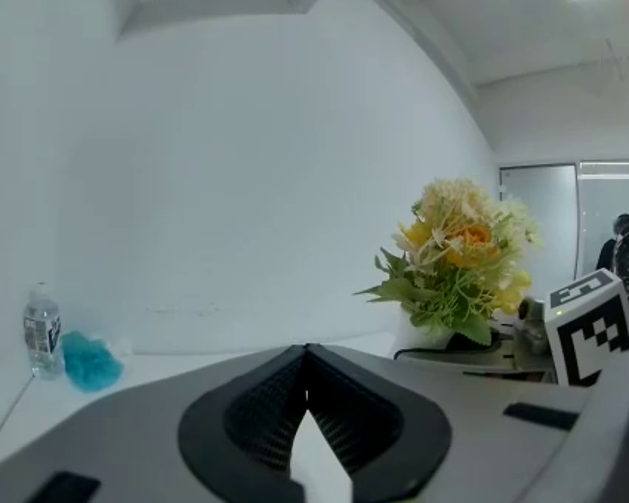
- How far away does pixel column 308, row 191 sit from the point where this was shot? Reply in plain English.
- From the lens, pixel column 308, row 191 is about 71.5 cm away.
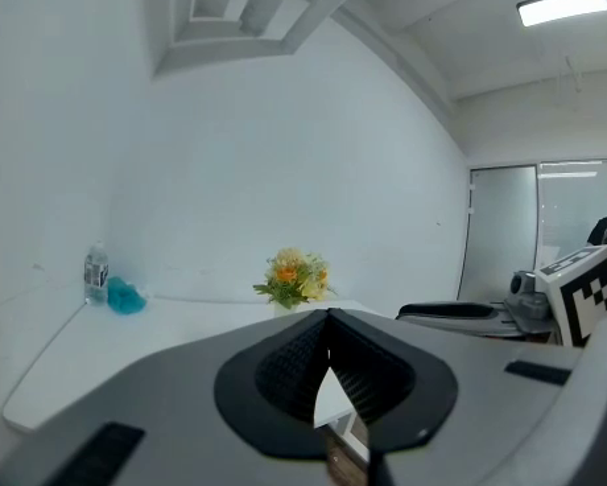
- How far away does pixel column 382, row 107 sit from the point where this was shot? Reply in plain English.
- From the lens, pixel column 382, row 107 is about 109.4 cm away.
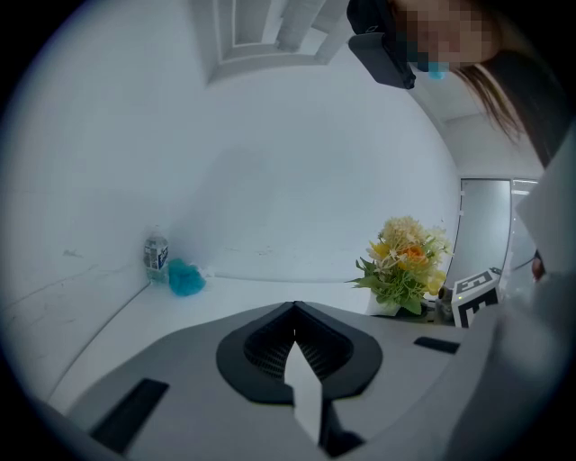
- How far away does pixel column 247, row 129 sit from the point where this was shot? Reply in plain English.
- From the lens, pixel column 247, row 129 is about 38.3 cm away.
